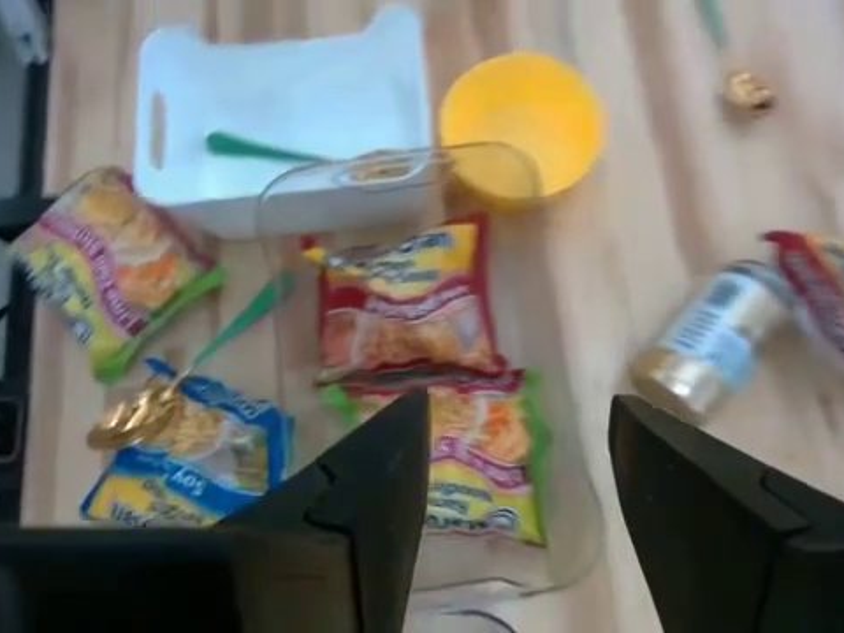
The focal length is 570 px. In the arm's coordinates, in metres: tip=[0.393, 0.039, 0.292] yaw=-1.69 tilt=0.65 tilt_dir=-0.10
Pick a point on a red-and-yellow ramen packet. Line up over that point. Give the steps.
Red-and-yellow ramen packet: at (405, 305)
Where the gripper would land: (491, 466)
Gap right in the image ≈ -0.055 m
Gap up in the image ≈ 0.099 m
Image right, in the arm's axes = (cos(yaw), sin(yaw)) = (cos(-1.69), sin(-1.69)) = (-0.119, -0.993)
Image up, in the arm's axes = (-sin(yaw), cos(yaw)) = (0.993, -0.119)
Move = gap right * image right + gap up * image up = -0.055 * (-0.119, -0.993) + 0.099 * (0.993, -0.119) = (0.105, 0.043) m
Target = tip + move = (0.393, 0.039) + (0.105, 0.043) = (0.498, 0.082) m
Distance to move = sqrt(0.105^2 + 0.043^2) = 0.113 m
Already lined up (within 0.02 m)? 0.113 >= 0.02, so no
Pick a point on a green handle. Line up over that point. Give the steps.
Green handle: at (225, 143)
Where the gripper would land: (491, 466)
Gap right in the image ≈ -0.211 m
Gap up in the image ≈ 0.252 m
Image right, in the arm's axes = (cos(yaw), sin(yaw)) = (cos(-1.69), sin(-1.69)) = (-0.119, -0.993)
Image up, in the arm's axes = (-sin(yaw), cos(yaw)) = (0.993, -0.119)
Move = gap right * image right + gap up * image up = -0.211 * (-0.119, -0.993) + 0.252 * (0.993, -0.119) = (0.275, 0.180) m
Target = tip + move = (0.393, 0.039) + (0.275, 0.180) = (0.668, 0.219) m
Distance to move = sqrt(0.275^2 + 0.180^2) = 0.329 m
Already lined up (within 0.02 m)? 0.329 >= 0.02, so no
